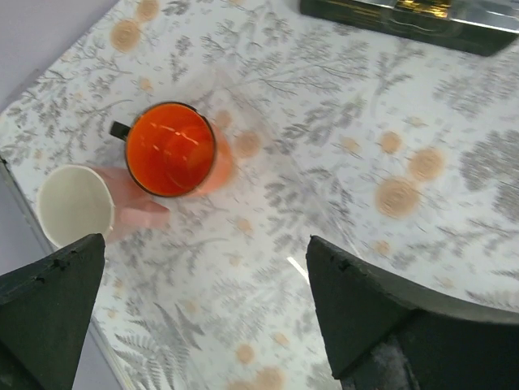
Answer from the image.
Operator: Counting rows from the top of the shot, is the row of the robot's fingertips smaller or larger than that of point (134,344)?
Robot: smaller
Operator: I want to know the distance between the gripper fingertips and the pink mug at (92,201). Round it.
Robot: approx. 20cm
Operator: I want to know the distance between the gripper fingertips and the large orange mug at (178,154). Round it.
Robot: approx. 23cm
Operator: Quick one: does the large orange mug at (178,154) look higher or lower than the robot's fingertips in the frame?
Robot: higher
